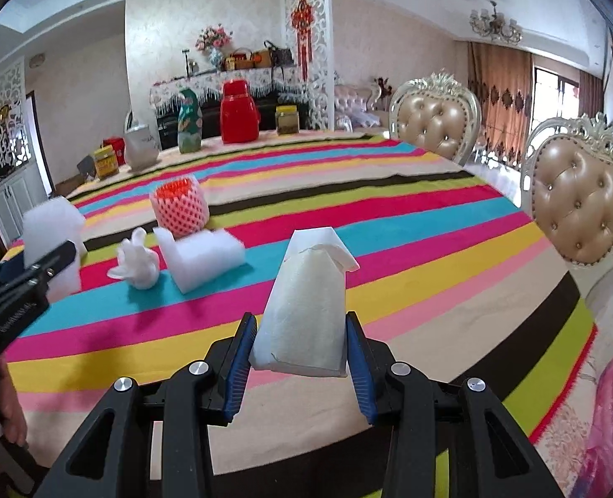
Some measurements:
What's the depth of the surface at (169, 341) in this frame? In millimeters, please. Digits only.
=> 196
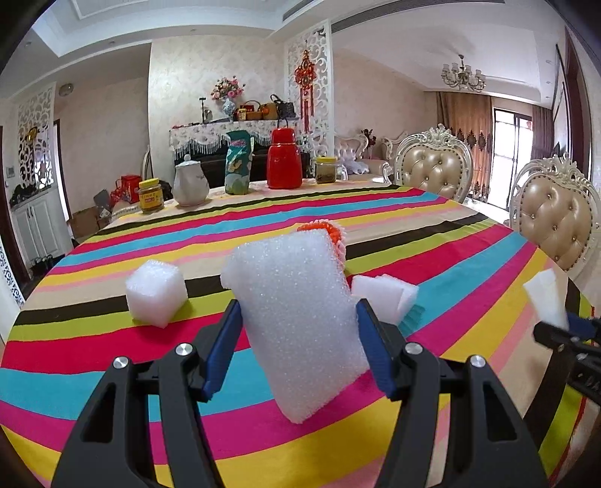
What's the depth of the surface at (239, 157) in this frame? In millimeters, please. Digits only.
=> 756
